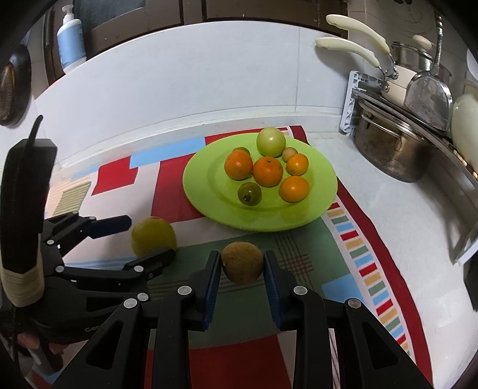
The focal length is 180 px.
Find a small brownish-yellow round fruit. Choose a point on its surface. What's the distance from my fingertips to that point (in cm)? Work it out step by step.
Where the fingertips would meet: pixel (243, 256), depth ≈ 12.9 cm
Small brownish-yellow round fruit: pixel (243, 262), depth ≈ 10.4 cm
Ahead = object depth - fingertip depth = 10.4 - 12.9 = -2.5 cm
Right of the fingertips ≈ 0.0 cm
Down from the fingertips ≈ -0.3 cm
Distance = √(ahead² + right² + down²) = √((-2.5)² + 0.0² + (-0.3)²) = 2.5 cm
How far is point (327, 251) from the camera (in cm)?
18.2
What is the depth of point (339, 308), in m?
0.064
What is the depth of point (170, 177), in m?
0.281
